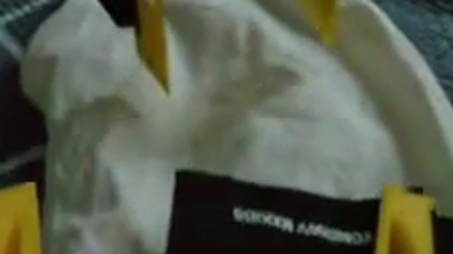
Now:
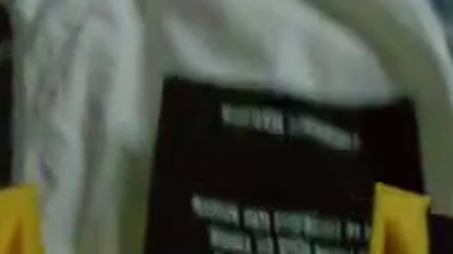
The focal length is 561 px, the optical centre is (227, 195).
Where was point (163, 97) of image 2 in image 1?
[175, 191]
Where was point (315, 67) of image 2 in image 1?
[329, 166]
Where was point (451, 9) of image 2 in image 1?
out of view
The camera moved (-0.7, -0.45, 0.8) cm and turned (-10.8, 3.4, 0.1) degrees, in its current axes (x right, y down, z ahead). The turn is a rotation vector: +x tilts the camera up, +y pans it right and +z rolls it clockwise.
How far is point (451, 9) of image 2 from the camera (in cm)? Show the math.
Same point in image 1: out of view, so can't triangulate
Depth by eye ≈ 35.8 cm
